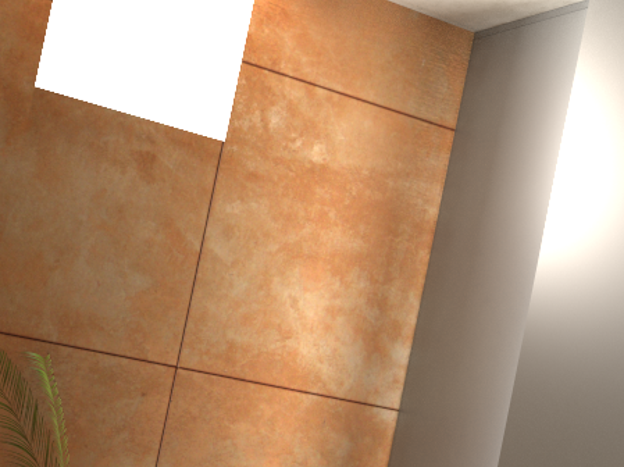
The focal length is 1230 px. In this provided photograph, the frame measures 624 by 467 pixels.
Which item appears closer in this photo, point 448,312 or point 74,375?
point 74,375

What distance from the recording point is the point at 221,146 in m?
3.86

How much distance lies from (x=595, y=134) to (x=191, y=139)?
48.6 inches

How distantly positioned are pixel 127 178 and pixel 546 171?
1254 millimetres

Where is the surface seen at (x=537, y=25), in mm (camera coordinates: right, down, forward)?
(708, -649, 3927)

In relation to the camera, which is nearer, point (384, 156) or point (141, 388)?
point (141, 388)

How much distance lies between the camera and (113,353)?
3.70 m

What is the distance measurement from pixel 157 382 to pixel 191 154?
2.32 feet

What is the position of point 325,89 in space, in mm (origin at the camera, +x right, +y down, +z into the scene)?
(46, -460, 4025)

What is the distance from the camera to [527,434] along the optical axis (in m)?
3.26

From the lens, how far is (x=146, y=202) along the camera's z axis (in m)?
3.75

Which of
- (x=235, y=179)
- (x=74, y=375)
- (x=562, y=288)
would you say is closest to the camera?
(x=562, y=288)

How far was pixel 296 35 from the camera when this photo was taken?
3.98m

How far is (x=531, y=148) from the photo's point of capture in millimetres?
3791

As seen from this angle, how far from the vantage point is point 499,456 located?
10.9 feet

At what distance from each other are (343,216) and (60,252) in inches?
37.1

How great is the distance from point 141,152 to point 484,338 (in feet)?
3.89

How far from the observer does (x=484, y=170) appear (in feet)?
13.1

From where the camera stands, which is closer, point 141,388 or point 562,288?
point 562,288

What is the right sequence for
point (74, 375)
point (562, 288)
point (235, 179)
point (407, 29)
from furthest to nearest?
point (407, 29), point (235, 179), point (74, 375), point (562, 288)

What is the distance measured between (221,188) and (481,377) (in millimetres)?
993

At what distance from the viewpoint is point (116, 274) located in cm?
371

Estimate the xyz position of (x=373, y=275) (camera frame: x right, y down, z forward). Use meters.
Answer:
(0.20, 0.14, 4.09)
